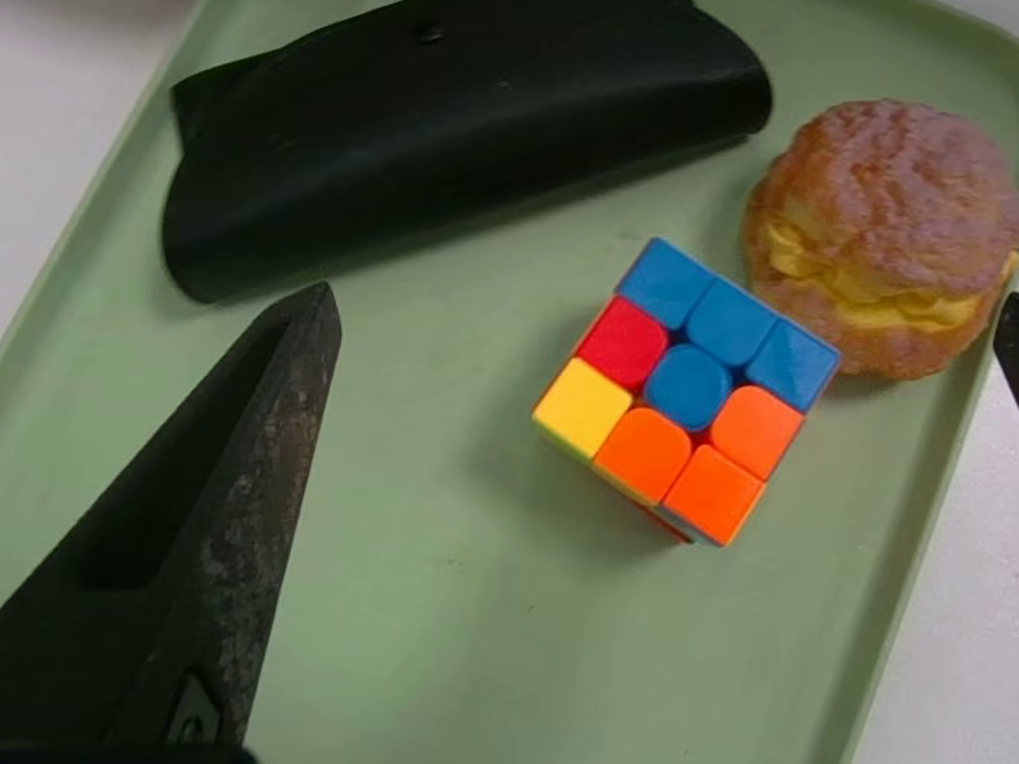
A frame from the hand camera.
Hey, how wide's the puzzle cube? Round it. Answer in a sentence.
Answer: Edge to edge, the puzzle cube spans 5 centimetres.
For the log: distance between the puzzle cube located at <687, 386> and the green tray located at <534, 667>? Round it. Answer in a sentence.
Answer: The direct distance between the puzzle cube located at <687, 386> and the green tray located at <534, 667> works out to 10 centimetres.
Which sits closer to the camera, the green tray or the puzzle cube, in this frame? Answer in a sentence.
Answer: The nearer to the camera, of the green tray and the puzzle cube, is the puzzle cube.
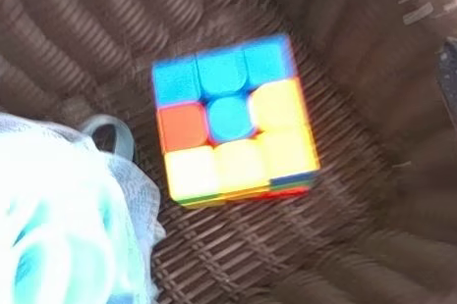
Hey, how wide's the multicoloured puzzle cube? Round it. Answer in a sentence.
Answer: Edge to edge, the multicoloured puzzle cube spans 6 centimetres.
